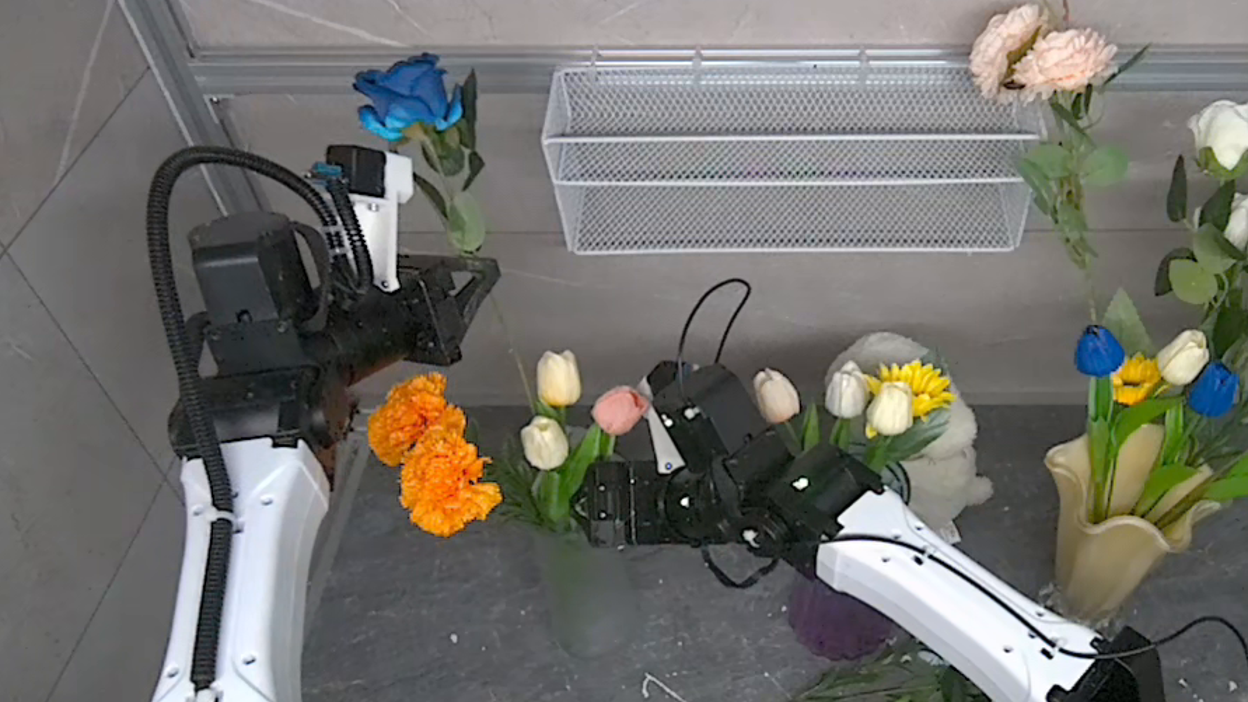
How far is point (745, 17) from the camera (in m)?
0.912
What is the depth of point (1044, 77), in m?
0.782
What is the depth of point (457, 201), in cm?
73.3
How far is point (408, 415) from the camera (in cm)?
74.4
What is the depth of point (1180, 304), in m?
0.835
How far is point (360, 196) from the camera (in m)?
0.661
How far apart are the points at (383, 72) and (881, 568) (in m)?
0.468
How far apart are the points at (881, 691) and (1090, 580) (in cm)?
22.1
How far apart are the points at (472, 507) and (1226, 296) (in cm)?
61.3
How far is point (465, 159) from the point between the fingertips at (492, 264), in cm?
8.2
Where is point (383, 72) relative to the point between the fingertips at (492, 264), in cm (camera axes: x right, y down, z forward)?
-4.8, -10.9, -9.1
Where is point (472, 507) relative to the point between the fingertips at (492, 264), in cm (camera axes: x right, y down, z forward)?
0.4, 18.4, -6.3
